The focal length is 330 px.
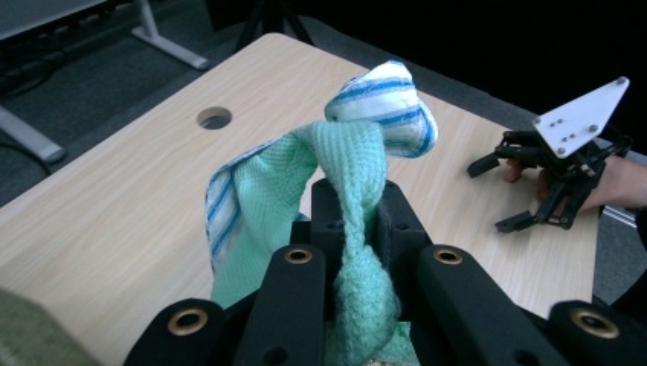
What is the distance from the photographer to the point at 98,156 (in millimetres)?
420

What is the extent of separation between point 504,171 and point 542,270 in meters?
0.147

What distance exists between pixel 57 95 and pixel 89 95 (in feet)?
0.432

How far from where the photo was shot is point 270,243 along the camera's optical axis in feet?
0.461

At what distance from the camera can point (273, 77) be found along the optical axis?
1.793 feet

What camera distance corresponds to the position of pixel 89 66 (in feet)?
5.241

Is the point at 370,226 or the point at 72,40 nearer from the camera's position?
the point at 370,226

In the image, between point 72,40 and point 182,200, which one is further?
point 72,40

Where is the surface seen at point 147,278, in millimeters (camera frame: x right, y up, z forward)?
(-177, -96, 331)

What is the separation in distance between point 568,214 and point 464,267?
0.365 m

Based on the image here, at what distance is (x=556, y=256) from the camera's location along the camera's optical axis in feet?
1.271

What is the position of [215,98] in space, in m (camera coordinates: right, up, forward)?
(-0.164, 0.130, 0.504)

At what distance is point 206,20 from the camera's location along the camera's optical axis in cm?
194.5

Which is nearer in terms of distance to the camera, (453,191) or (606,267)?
(453,191)

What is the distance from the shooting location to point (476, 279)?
0.212ft

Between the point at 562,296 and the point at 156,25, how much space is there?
86.20 inches

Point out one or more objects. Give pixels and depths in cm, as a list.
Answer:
- striped cloth (386,104): 11.4 cm
- green cloth (354,229): 8.4 cm

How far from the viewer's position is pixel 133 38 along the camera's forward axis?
1.765m
